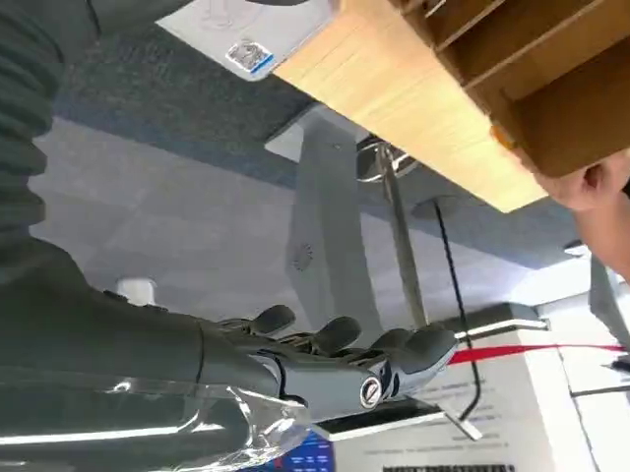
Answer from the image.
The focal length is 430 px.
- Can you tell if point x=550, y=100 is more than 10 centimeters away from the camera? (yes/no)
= yes
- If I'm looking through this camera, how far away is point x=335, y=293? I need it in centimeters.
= 126.6
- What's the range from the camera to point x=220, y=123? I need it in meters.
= 1.499
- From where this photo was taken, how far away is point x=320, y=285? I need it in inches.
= 51.2
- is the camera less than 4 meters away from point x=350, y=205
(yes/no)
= yes
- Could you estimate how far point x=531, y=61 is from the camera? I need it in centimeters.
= 25.1
